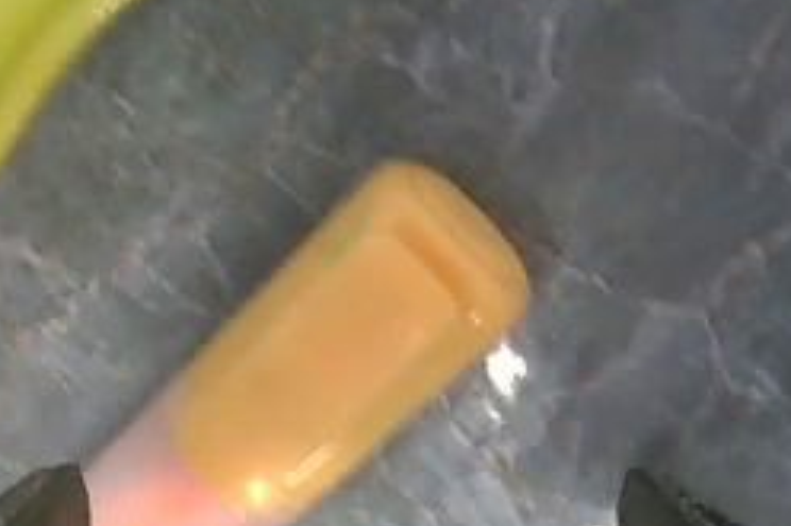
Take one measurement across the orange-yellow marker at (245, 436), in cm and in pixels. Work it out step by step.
True span ≈ 2.2 cm
Endpoints: (183, 374), (311, 502)
Span in pixels = √((311 - 183)² + (502 - 374)²) = 181 px
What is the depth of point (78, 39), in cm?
13.3
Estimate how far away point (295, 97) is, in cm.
15.2
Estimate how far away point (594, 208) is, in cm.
14.4
